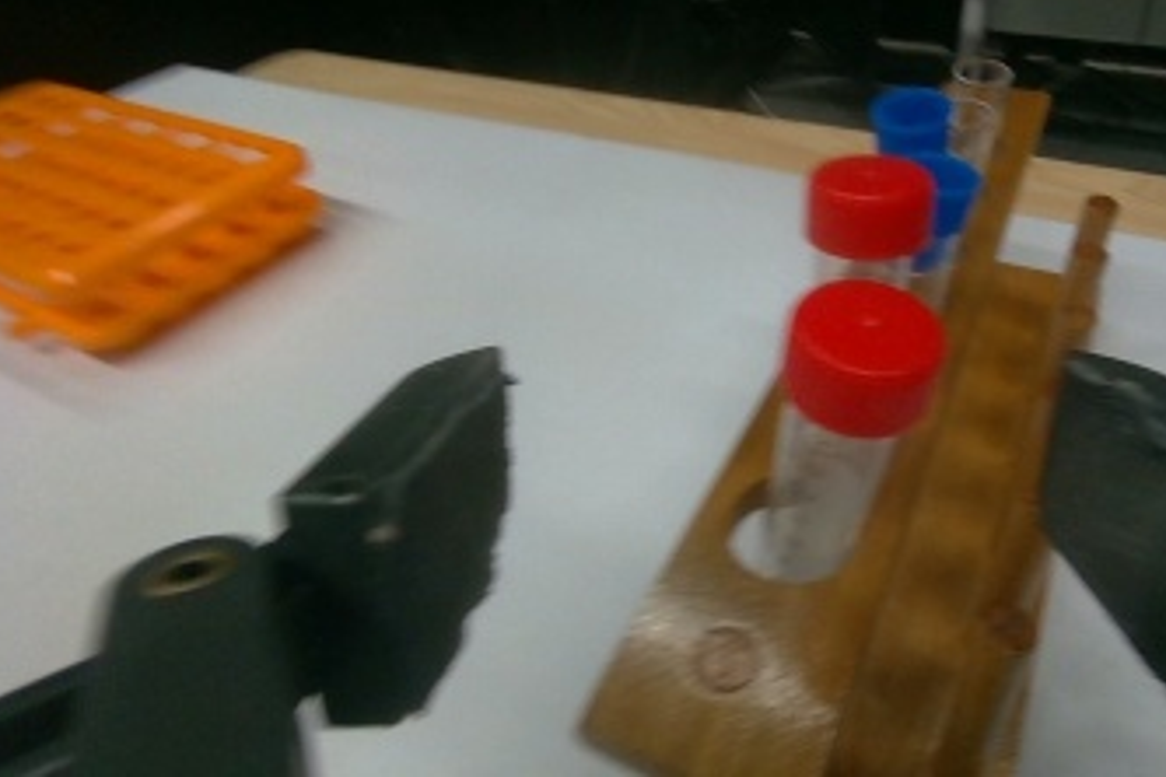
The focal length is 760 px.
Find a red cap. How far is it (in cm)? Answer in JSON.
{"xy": [866, 337], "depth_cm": 9.6}
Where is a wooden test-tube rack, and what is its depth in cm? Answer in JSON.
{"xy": [852, 673], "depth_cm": 11.2}
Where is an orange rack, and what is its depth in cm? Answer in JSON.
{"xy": [131, 204], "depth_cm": 32.9}
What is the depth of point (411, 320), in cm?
32.8
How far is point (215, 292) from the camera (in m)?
0.357
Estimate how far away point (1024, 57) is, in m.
1.953
